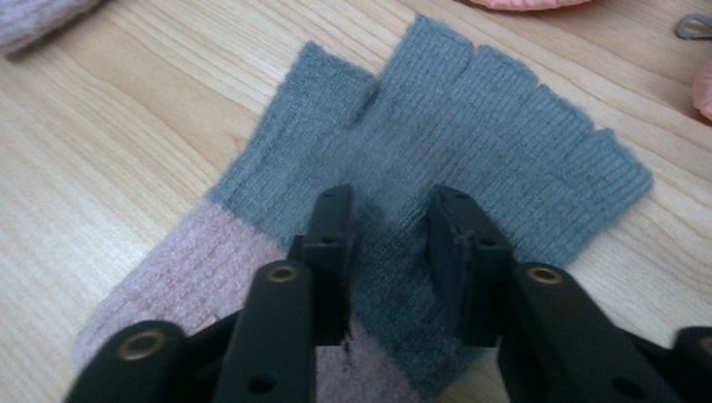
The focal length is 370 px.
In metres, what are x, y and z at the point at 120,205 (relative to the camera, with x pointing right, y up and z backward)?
(-0.081, -0.002, -0.125)

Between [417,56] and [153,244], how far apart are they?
0.11 meters

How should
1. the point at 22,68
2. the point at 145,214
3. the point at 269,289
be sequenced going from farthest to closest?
the point at 22,68 → the point at 145,214 → the point at 269,289

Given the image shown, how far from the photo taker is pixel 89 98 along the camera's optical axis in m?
0.14

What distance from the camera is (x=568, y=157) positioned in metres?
0.10

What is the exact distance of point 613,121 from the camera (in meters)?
0.13

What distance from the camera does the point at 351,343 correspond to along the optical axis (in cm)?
8.7

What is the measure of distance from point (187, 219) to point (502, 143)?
101 millimetres

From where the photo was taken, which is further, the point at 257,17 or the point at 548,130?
the point at 257,17

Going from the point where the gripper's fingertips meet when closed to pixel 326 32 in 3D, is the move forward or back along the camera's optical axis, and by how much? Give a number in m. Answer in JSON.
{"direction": "forward", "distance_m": 0.033}

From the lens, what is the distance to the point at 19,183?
12.9 cm

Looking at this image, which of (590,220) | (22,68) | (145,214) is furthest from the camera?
(22,68)

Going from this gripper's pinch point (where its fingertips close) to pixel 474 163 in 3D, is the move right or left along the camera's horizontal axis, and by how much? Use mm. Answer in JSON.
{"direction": "right", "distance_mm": 24}

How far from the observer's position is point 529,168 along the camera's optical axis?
9.8 cm

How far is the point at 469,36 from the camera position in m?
0.14

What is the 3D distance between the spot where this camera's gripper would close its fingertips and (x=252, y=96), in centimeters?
7.0

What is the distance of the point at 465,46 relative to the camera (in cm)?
12.1

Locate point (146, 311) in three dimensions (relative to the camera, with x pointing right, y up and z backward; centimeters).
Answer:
(-5.6, -3.0, -9.7)

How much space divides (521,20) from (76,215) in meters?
0.18

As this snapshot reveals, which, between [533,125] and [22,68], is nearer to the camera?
[533,125]

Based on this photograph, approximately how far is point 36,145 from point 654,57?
232 millimetres

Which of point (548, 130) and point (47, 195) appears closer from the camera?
point (548, 130)

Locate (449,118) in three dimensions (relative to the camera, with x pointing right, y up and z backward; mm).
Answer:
(27, 24, -104)

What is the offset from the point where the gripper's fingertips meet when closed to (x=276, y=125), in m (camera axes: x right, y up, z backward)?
(-0.034, 0.031, -0.006)

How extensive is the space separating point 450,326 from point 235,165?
0.291 feet

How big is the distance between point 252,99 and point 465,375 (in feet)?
0.38

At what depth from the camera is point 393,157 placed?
10.1cm
